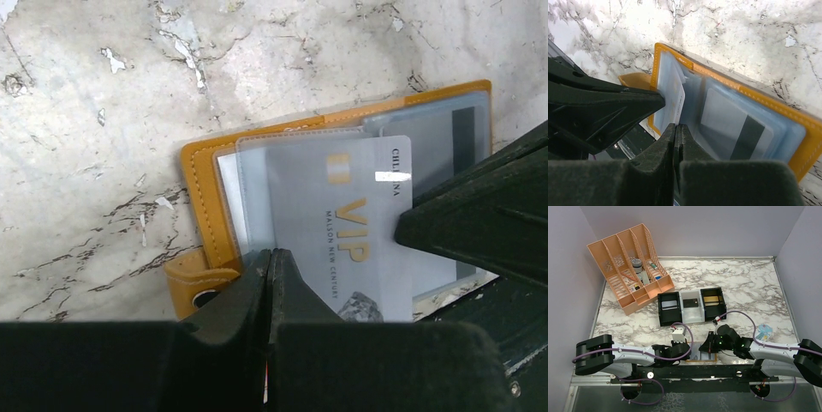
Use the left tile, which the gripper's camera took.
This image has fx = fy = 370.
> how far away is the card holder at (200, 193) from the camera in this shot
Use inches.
~6 in
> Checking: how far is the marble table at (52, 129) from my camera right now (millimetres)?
~123 mm
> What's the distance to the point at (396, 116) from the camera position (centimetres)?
~16 cm
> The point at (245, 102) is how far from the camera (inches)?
~6 in
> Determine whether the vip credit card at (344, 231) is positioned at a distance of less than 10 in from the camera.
yes
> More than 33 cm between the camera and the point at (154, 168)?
no
